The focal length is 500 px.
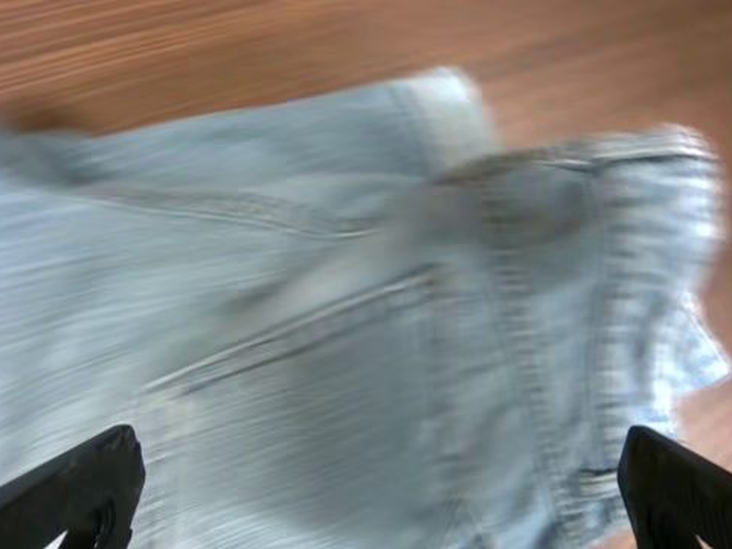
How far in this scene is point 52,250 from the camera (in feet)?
0.613

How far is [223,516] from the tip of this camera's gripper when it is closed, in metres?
0.126

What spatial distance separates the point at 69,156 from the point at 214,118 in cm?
5.6

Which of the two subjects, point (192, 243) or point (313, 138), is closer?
point (192, 243)

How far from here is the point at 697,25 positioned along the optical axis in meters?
0.325

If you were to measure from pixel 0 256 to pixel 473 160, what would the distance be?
0.679ft

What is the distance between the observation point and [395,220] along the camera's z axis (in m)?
0.225

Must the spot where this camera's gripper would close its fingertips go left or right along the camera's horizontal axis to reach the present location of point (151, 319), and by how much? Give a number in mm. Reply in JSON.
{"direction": "left", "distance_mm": 87}

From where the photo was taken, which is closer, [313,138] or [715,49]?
[313,138]

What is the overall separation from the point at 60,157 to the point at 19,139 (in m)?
0.014

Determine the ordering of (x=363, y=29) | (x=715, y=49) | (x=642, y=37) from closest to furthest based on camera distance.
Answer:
(x=363, y=29) < (x=642, y=37) < (x=715, y=49)

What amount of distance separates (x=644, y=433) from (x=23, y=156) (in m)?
0.214

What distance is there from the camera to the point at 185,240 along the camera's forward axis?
203 mm

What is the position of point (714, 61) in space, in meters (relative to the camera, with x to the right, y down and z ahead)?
(0.241, -0.147, 0.330)

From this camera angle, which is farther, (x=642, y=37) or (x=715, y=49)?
(x=715, y=49)

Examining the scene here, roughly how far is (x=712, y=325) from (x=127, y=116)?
0.352 m

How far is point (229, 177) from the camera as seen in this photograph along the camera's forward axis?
21.1 cm

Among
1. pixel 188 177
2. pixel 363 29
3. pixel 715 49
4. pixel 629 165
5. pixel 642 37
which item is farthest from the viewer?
pixel 715 49

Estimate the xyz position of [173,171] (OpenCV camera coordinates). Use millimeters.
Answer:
(-78, -42, 203)

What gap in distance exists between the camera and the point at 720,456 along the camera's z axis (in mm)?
303

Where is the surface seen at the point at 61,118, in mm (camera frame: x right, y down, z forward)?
(-115, -59, 191)

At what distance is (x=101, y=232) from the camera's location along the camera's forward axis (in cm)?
19.3

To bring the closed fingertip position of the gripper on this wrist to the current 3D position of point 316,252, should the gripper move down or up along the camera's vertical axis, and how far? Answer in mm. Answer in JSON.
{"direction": "up", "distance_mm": 44}

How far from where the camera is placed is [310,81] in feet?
0.741

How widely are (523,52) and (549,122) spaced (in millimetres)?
41

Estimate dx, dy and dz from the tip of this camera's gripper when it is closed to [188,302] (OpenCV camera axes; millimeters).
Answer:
(-74, -23, 107)

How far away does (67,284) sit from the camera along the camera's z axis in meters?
0.188
